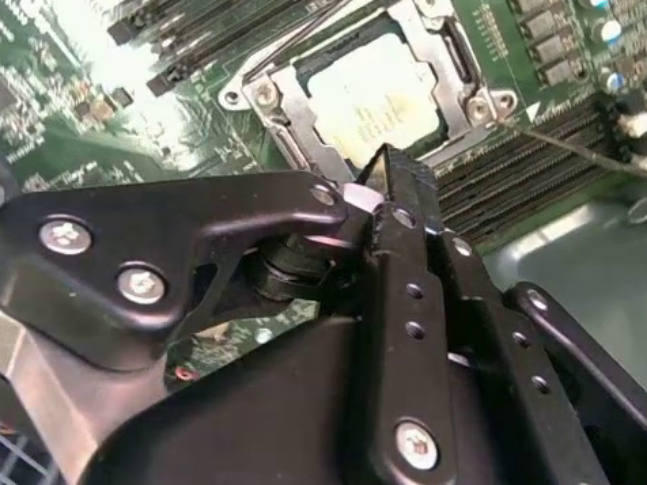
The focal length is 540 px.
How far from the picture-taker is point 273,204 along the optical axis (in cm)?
10.4

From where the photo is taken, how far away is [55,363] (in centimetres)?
7.1

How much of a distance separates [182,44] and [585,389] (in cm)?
17.1

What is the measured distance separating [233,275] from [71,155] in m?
0.139

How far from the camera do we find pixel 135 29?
0.193 metres

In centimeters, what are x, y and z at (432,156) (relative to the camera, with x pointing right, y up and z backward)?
(4.6, 3.6, -22.3)

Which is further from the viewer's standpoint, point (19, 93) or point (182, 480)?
point (19, 93)

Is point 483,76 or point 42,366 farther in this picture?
point 483,76

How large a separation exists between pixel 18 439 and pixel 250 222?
217mm

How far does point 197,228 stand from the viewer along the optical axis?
8.8cm

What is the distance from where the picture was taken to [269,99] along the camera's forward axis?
205 mm

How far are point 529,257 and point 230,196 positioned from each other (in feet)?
0.585

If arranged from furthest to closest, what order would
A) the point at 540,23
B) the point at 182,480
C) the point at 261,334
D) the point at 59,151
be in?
1. the point at 261,334
2. the point at 59,151
3. the point at 540,23
4. the point at 182,480

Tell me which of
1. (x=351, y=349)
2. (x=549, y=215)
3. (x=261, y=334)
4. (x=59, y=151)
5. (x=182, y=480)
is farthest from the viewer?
(x=261, y=334)

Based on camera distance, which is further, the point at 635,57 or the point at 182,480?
the point at 635,57

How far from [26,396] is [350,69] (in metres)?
0.157

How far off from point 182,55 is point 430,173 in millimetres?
104

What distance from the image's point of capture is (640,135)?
203 mm

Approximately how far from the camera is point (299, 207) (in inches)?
4.37

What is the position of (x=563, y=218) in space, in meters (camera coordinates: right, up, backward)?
(0.111, 0.011, -0.242)

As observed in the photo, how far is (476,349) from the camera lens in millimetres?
98

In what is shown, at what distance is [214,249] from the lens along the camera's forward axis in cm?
9.3

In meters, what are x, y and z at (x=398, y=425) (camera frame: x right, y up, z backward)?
(0.009, -0.022, -0.067)
